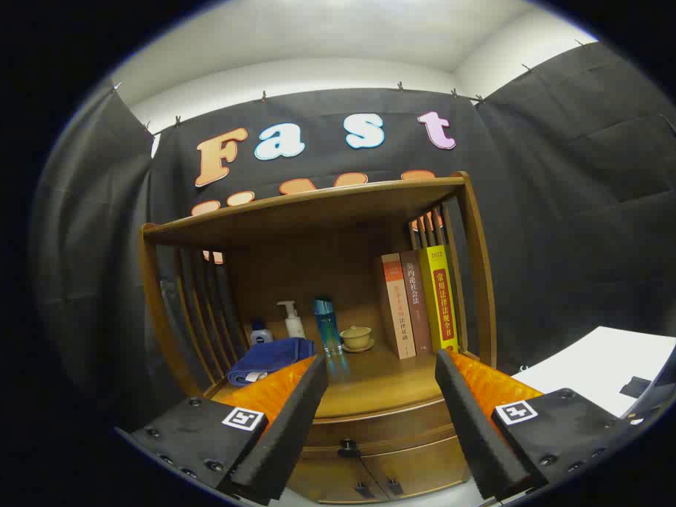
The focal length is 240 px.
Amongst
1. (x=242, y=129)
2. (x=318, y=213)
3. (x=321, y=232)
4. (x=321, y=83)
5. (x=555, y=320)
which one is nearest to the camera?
(x=318, y=213)

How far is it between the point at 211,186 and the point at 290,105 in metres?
0.746

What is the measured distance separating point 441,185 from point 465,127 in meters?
1.369

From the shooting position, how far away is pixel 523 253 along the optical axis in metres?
1.004

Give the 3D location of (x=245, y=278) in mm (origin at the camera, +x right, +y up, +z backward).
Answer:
(-281, -82, -686)

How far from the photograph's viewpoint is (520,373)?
0.445 metres

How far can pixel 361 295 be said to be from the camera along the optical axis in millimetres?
685

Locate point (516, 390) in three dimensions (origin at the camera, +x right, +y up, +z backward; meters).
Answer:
(0.074, -0.068, -0.065)

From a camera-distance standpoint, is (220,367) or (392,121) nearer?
(220,367)

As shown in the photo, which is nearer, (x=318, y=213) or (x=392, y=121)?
(x=318, y=213)

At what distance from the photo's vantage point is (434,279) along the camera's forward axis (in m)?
0.452

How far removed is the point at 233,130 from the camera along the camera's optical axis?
45.35 inches

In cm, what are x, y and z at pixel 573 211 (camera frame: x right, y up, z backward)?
(106.1, 24.1, -68.8)

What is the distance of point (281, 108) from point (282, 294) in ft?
4.243

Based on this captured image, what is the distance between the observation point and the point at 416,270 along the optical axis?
0.520 m

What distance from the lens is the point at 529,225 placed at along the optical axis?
981 millimetres

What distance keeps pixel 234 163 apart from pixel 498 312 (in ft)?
5.522

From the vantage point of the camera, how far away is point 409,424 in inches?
11.61

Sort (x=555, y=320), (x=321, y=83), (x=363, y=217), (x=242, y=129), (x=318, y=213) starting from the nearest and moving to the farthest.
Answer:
(x=318, y=213)
(x=363, y=217)
(x=555, y=320)
(x=242, y=129)
(x=321, y=83)

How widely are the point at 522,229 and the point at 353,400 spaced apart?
1.262m

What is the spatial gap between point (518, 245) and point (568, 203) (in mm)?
397

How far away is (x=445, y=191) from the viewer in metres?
0.390

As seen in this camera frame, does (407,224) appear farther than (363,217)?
Yes
